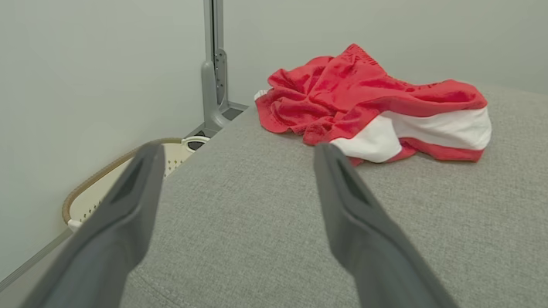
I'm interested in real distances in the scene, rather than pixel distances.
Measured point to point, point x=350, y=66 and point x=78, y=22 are 42 cm apart.
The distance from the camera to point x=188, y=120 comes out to 91 cm.
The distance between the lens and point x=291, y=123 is 42 cm.
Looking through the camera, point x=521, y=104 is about 48 cm away.
